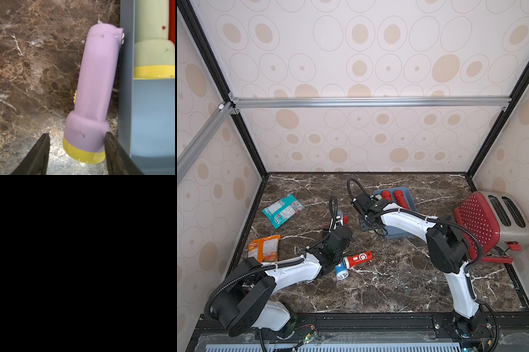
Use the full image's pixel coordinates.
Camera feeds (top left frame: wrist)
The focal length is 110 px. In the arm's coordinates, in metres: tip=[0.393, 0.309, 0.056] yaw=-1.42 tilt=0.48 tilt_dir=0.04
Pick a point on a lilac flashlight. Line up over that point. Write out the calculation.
Lilac flashlight: at (97, 83)
Going straight down, the gripper lands at: (76, 138)
Error right in the picture ≈ 0.019 m
Error up in the picture ≈ 0.044 m
Picture right, in the arm's axes = (cos(yaw), sin(yaw)) = (cos(-1.42), sin(-1.42)) = (0.150, -0.989)
Picture up, in the arm's axes = (-sin(yaw), cos(yaw)) = (0.989, 0.150)
Move = error right × picture right + error up × picture up = 0.019 × (0.150, -0.989) + 0.044 × (0.989, 0.150) = (0.046, -0.012) m
Target = tip + move = (0.393, 0.309) + (0.046, -0.012) = (0.439, 0.297) m
Distance to move = √(0.046² + (-0.012)²) = 0.048 m
Lined up before moving (within 0.02 m)? 0.048 ≥ 0.02, so no
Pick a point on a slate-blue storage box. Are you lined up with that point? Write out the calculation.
Slate-blue storage box: at (125, 80)
Going straight down, the gripper lands at: (76, 138)
Error right in the picture ≈ 0.051 m
Error up in the picture ≈ 0.047 m
Picture right, in the arm's axes = (cos(yaw), sin(yaw)) = (cos(-1.42), sin(-1.42)) = (0.150, -0.989)
Picture up, in the arm's axes = (-sin(yaw), cos(yaw)) = (0.989, 0.150)
Move = error right × picture right + error up × picture up = 0.051 × (0.150, -0.989) + 0.047 × (0.989, 0.150) = (0.054, -0.043) m
Target = tip + move = (0.393, 0.309) + (0.054, -0.043) = (0.447, 0.266) m
Distance to move = √(0.054² + (-0.043)²) = 0.069 m
Lined up (within 0.02 m)? 0.069 ≥ 0.02, so no
